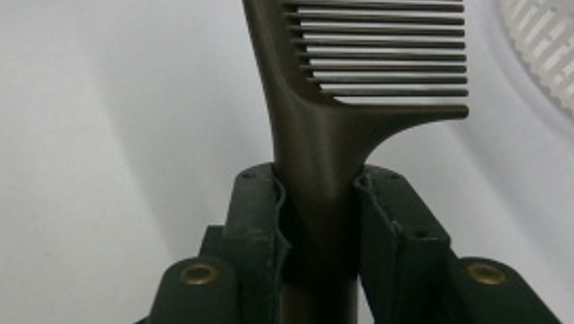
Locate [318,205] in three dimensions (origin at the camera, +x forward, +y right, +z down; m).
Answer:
(0.081, 0.006, 0.008)

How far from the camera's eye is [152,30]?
0.206 meters

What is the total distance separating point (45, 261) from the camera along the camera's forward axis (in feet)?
0.559

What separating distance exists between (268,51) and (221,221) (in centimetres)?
10.8

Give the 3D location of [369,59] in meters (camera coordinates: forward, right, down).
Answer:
(0.084, 0.015, -0.019)

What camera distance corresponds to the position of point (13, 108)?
0.191m

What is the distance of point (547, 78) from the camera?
19.5 centimetres

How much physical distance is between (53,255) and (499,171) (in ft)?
0.589

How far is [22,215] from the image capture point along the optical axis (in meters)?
0.176

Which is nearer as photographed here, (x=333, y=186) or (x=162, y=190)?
(x=333, y=186)

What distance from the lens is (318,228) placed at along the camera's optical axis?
81 millimetres

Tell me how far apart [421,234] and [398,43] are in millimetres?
36

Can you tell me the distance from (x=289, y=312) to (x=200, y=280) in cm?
2.8

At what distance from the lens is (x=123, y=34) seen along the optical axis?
0.672ft

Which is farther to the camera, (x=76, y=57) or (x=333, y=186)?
(x=76, y=57)

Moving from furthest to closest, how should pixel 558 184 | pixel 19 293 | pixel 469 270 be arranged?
pixel 558 184
pixel 19 293
pixel 469 270

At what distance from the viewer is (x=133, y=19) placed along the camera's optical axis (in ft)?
0.681
